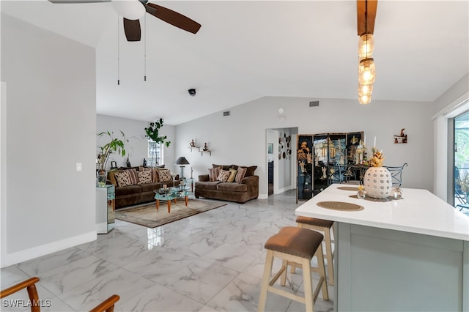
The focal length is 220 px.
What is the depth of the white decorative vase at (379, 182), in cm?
179.1
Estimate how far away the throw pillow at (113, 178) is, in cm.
549.2
